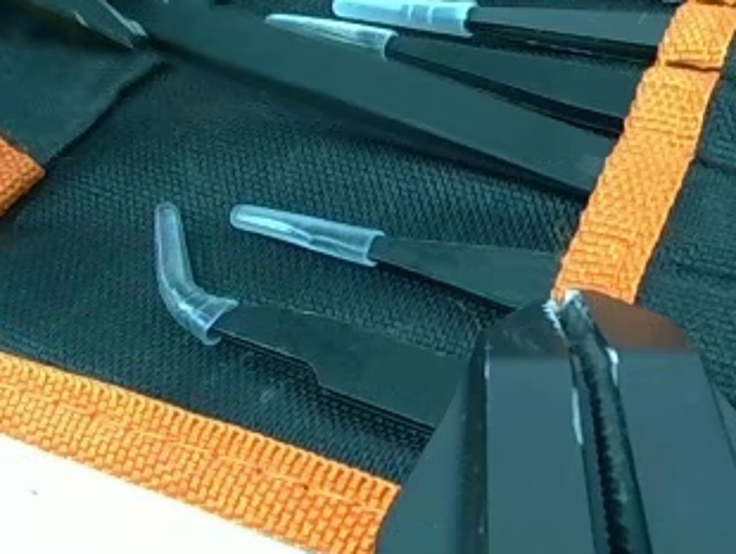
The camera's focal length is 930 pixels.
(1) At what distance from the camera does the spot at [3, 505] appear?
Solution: 11.4 cm
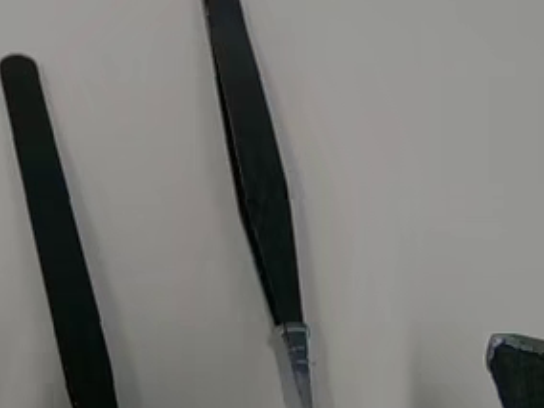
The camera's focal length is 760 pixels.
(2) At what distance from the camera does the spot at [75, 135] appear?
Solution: 14.8 cm
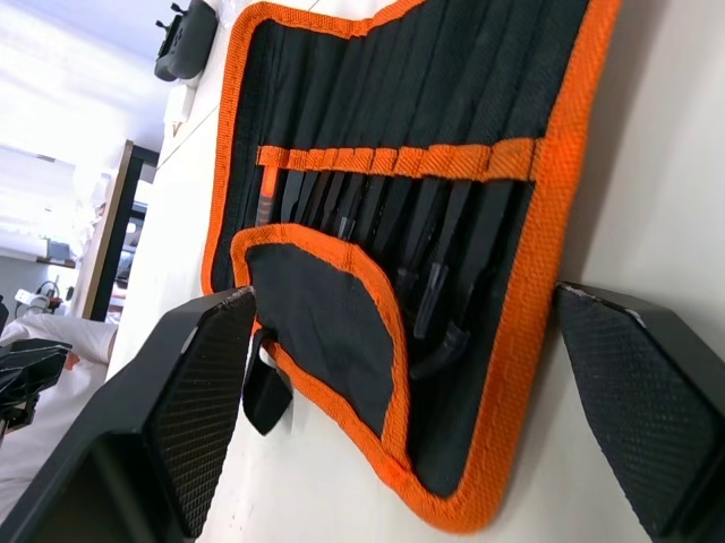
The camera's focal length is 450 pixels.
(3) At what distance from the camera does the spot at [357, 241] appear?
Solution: 15.3 cm
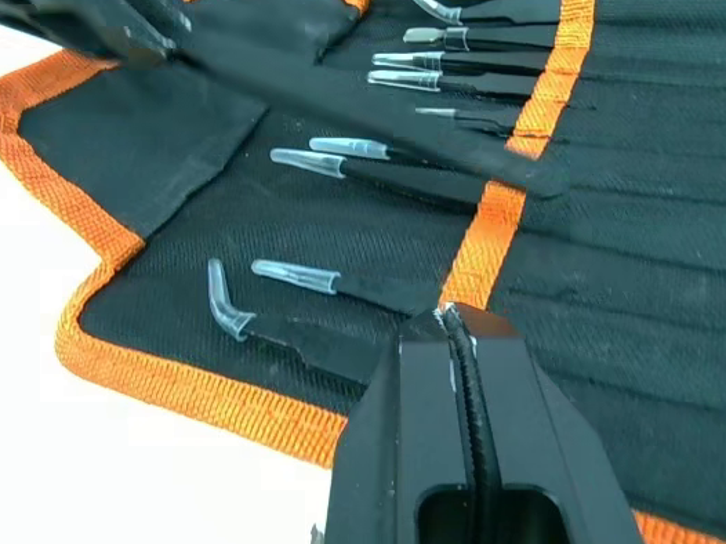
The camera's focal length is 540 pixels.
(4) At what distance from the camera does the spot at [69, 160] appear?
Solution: 14.7 cm
